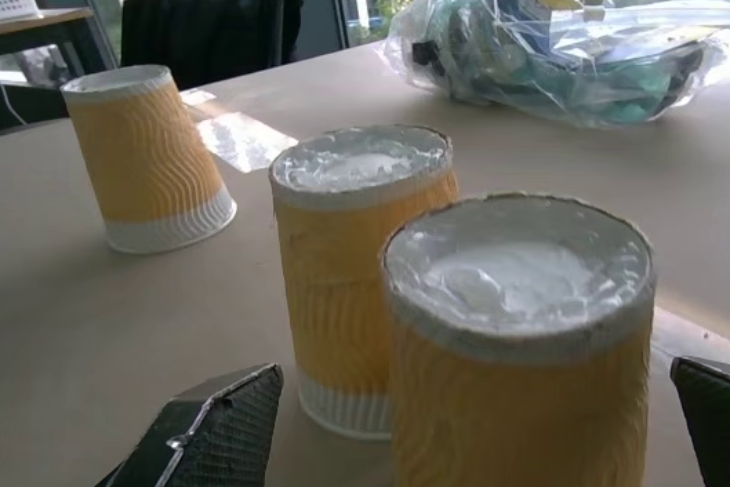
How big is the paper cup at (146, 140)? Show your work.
Actual size ≈ 9.6 cm
Edge pixels: (124, 68), (179, 246)
Size in the image = √((179 - 124)² + (246 - 68)²) = 186 px
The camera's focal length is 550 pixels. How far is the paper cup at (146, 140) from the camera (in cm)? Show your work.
Distance = focal length × actual size / size in the image = 550 × 9.6 / 186 = 28.4 cm
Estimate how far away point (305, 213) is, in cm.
14.7
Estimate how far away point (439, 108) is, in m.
0.470
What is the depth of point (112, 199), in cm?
28.5
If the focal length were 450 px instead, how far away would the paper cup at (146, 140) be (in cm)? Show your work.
Distance = focal length × actual size / size in the image = 450 × 9.6 / 186 = 23.2 cm
